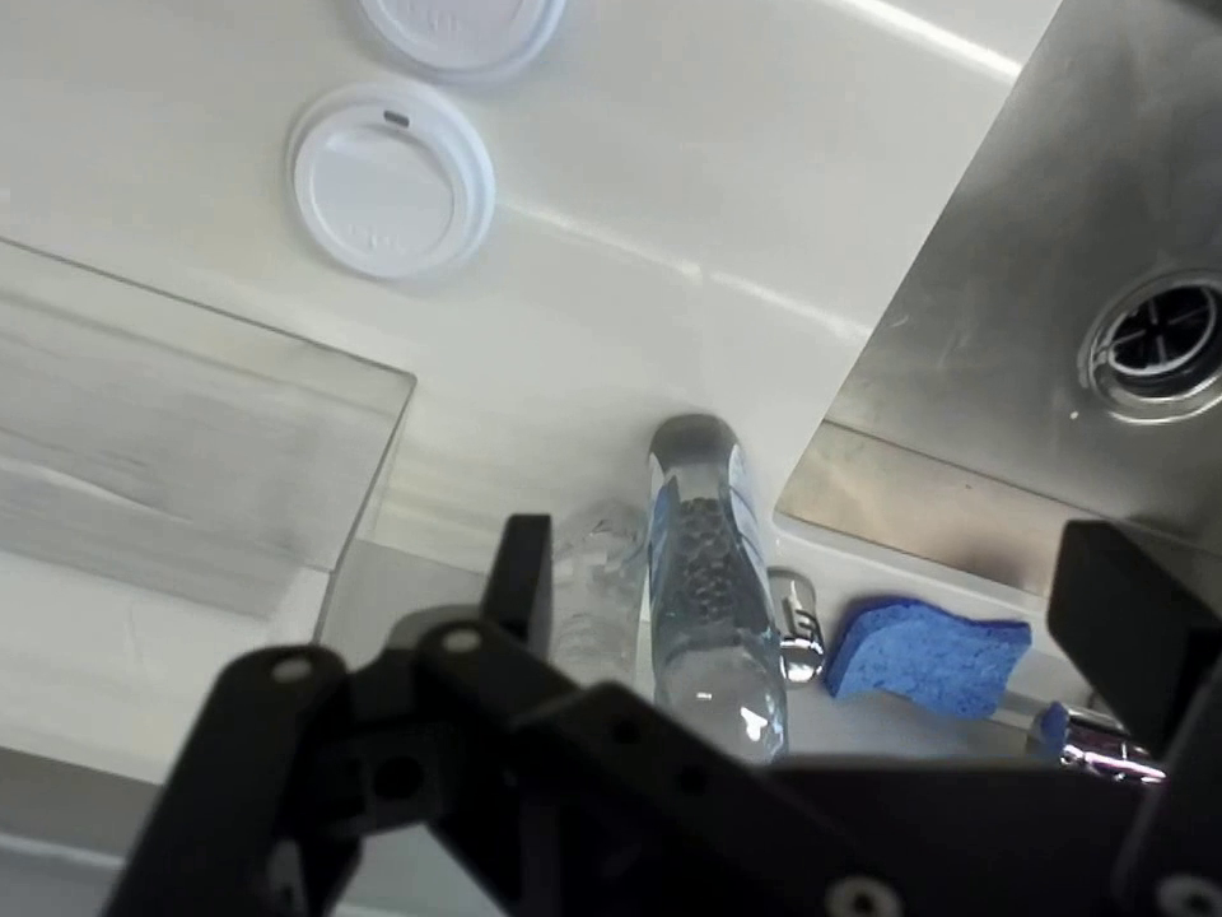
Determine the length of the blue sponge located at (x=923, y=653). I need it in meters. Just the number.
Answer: 0.107
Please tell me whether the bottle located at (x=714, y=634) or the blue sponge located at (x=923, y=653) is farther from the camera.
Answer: blue sponge
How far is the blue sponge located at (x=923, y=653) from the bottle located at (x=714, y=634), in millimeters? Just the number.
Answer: 248
